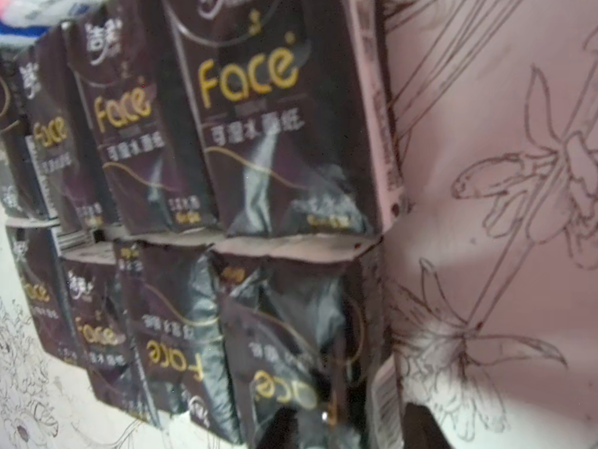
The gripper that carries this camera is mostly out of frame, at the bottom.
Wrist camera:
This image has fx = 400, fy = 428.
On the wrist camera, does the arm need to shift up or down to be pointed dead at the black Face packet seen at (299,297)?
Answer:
Move the hand up.
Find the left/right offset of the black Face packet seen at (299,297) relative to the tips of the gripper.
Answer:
About 13 millimetres left.
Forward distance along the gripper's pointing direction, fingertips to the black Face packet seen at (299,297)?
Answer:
About 13 millimetres along the axis.
